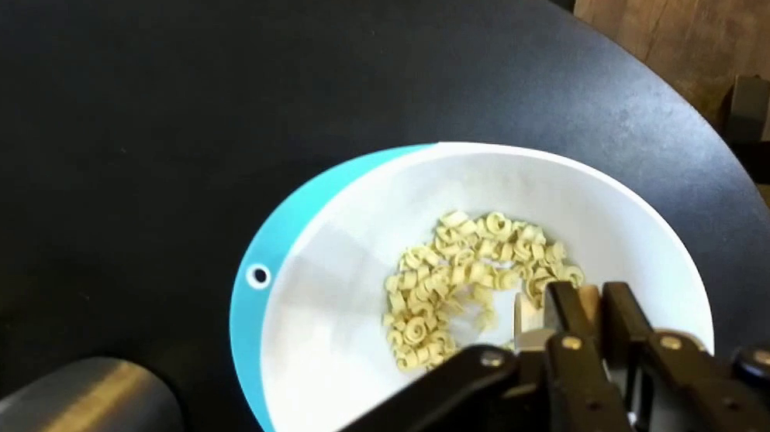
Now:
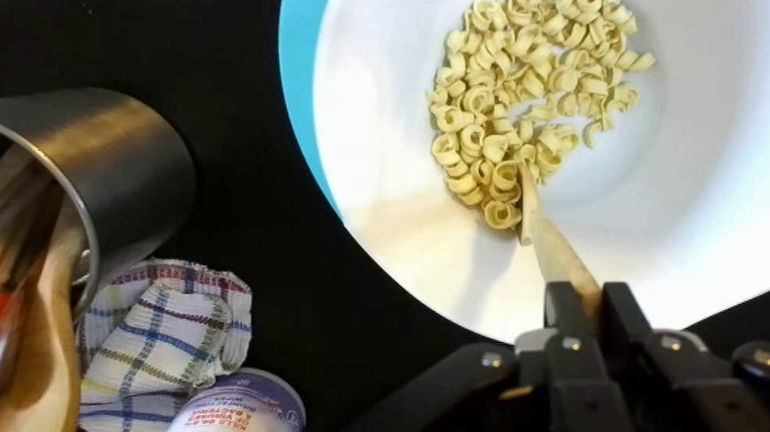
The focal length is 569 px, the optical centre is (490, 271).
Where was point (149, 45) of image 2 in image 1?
[133, 313]
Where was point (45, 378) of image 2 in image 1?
out of view
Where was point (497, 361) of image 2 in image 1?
on the gripper
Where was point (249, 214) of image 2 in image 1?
out of view
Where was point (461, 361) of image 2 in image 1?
on the gripper
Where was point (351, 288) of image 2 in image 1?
out of view
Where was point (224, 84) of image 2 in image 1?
[199, 334]
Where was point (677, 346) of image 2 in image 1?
on the gripper
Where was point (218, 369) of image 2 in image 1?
out of view
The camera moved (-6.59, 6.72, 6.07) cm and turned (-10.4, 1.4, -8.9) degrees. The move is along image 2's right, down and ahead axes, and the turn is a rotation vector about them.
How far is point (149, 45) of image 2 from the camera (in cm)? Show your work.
Same point in image 1: (133, 313)
Lens distortion: small
With the camera's turn undone = (133, 313) rotated by (10.4, -1.4, 8.9) degrees = (115, 151)
Shift in y = 151 - 45 = 106 px
Pixels from centre = 151 - 271 = -120 px
Depth = (focal length * move down - pixels from centre * move ahead) / shift = (569 * 6.72 - (-120) * 6.07) / 106 = (3823.68 - (-728.4)) / 106 = 4552.08 / 106 = 42.9 cm
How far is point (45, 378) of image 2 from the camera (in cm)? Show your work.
Same point in image 1: out of view, so can't triangulate
Depth ~ 30.2 cm
